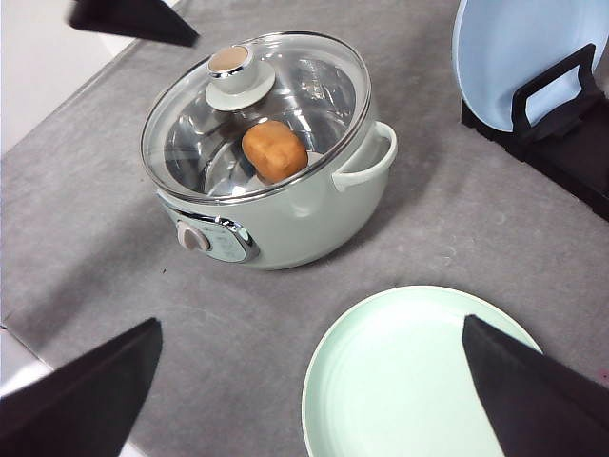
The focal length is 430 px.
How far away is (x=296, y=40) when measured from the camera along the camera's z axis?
479 mm

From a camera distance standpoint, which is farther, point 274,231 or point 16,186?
point 16,186

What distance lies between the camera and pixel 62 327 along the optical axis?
51.1 centimetres

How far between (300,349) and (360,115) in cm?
22.9

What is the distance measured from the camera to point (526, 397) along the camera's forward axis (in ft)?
0.275

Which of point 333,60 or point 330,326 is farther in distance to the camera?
point 333,60

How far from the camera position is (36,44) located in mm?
762

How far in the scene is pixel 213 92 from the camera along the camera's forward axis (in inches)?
15.93

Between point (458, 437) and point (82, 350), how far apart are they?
40.0 cm

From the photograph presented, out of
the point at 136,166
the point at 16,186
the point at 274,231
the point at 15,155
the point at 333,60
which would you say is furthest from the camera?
the point at 15,155

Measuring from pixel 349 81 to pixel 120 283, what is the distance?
35.9cm

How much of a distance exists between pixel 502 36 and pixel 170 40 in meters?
0.344

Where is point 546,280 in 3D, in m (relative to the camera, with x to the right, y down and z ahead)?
(0.214, 0.049, 0.396)

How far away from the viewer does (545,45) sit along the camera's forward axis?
469 millimetres

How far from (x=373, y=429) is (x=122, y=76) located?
30.50 inches

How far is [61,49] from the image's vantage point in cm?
79.6

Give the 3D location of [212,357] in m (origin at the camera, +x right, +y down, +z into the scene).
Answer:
(-0.101, 0.132, 0.437)

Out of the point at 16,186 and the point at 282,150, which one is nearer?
the point at 282,150

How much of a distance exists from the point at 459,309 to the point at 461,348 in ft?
0.109

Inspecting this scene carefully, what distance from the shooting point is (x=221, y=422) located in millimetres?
397

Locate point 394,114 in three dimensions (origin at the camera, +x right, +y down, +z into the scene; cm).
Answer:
(10.9, -15.0, 57.3)

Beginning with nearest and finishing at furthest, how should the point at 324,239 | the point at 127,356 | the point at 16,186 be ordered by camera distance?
the point at 127,356 < the point at 324,239 < the point at 16,186

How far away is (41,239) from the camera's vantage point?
0.613 metres
